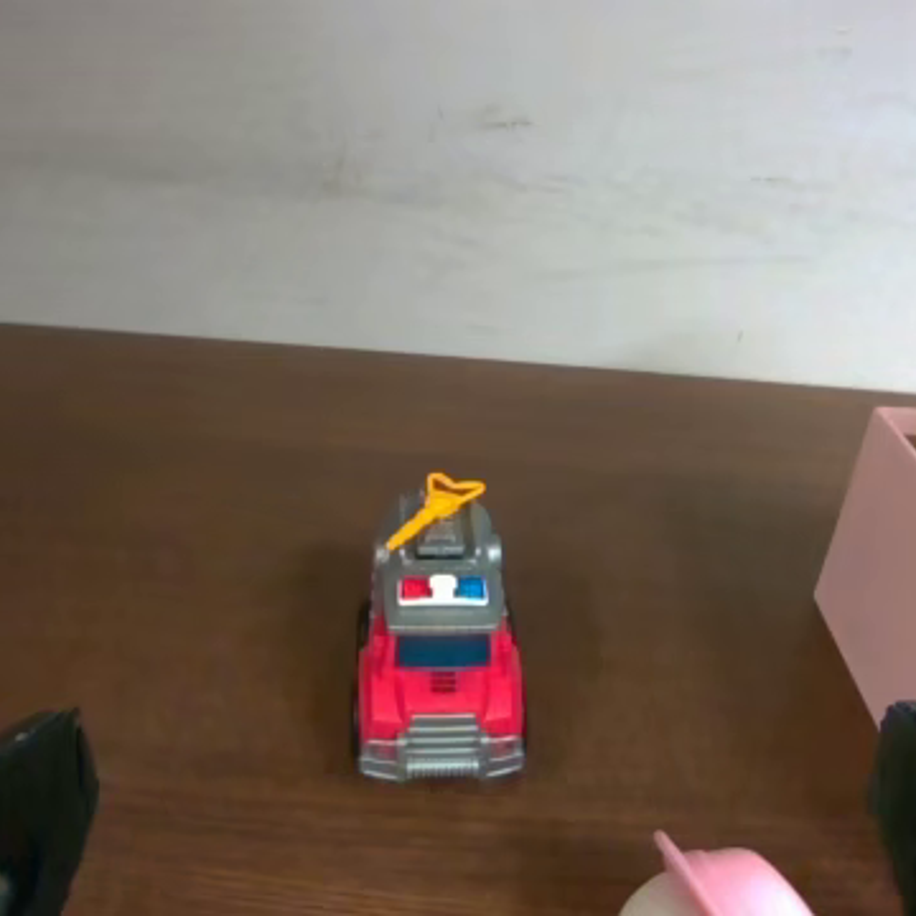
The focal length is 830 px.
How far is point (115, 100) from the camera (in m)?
0.568
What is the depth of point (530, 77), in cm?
53.9
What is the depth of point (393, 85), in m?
0.549
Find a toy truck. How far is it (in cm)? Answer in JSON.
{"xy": [438, 726], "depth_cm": 27.8}
